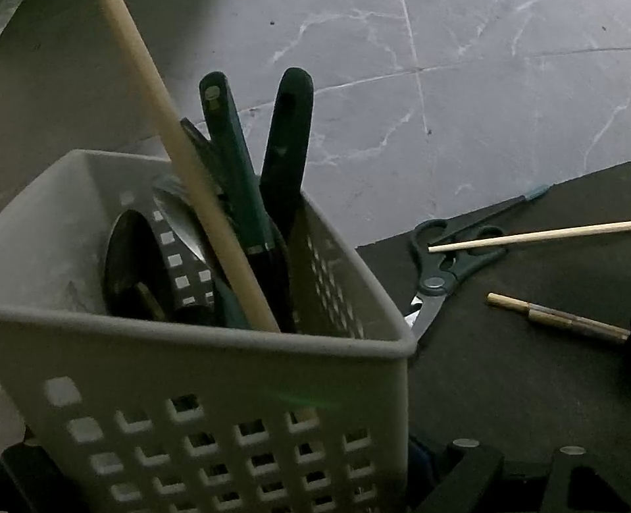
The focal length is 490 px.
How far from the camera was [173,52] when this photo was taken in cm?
31.9

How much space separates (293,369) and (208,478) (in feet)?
0.106

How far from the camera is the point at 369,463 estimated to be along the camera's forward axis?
3.74 inches

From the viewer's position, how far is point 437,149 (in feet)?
1.378

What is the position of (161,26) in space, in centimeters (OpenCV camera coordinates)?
(-10.4, -16.6, 30.9)

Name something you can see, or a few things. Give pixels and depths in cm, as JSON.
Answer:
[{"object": "grey perforated basket", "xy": [181, 375], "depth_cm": 8.2}]

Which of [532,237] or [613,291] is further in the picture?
[532,237]

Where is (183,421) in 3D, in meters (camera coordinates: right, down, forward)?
(-0.024, 0.031, 0.085)

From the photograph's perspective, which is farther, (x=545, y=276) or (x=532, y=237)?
(x=532, y=237)

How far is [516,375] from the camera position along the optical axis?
0.253 metres

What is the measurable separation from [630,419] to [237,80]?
333 mm

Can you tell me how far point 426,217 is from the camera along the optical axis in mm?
442

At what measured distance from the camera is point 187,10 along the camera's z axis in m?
0.311

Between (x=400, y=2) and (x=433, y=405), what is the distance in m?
0.308

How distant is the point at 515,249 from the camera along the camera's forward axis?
1.244ft

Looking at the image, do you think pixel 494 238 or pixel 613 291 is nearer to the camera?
pixel 613 291

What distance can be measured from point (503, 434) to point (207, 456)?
0.585ft

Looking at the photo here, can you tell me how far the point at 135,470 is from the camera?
0.288 feet
